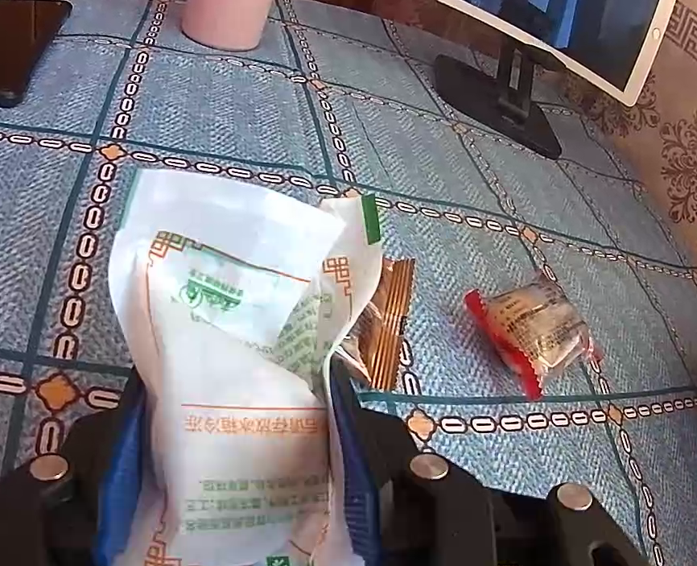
distance from camera to the spot at pixel [326, 10] (inches)? Around 19.2 inches.
camera to the spot at pixel [434, 255] distance pls
Use inches. Around 9.9 inches.
The spot at pixel [481, 244] or the spot at pixel [309, 336]: which one is nearer the camera? The spot at pixel [309, 336].
Compute the norm of the vector from the spot at pixel [640, 374] to the spot at pixel [434, 255]. Use inches. Around 6.1 inches.
How far are the spot at pixel [309, 336] and the spot at pixel [481, 244] from each other (inches)? Around 7.2 inches.
What is the depth value of the spot at pixel [579, 461] (inches)? Around 7.8 inches.
Is the spot at pixel [640, 374] or is the spot at pixel [18, 474] the farther one from the camera? The spot at pixel [640, 374].
For the log: distance between the spot at pixel [18, 474] and the spot at pixel [326, 10] (inches)? Around 21.2 inches.
